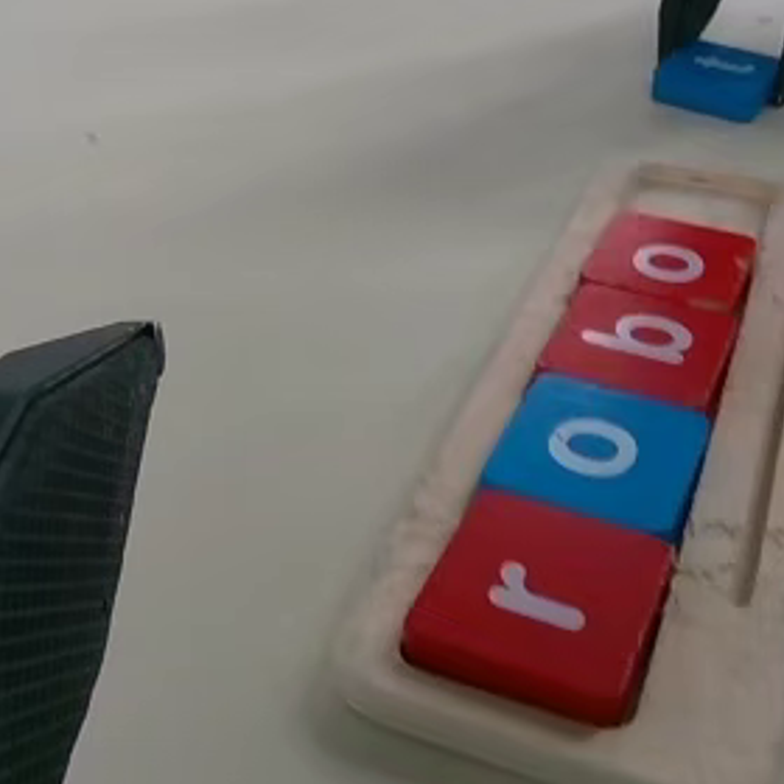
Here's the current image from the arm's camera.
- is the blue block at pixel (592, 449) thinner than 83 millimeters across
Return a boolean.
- True
